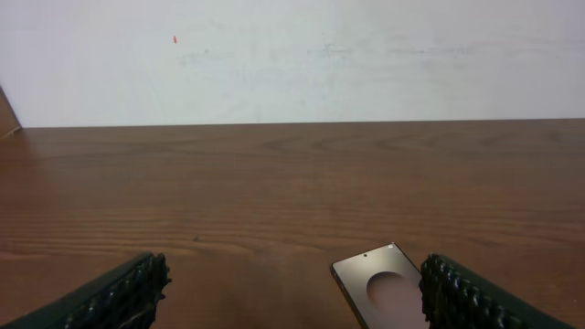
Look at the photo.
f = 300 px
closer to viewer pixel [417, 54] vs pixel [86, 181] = pixel [86, 181]
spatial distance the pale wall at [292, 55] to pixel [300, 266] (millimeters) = 408
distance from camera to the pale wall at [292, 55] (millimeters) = 563
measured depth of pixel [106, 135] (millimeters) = 574
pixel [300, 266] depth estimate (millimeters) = 299
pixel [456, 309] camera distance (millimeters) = 79
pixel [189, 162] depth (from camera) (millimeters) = 478
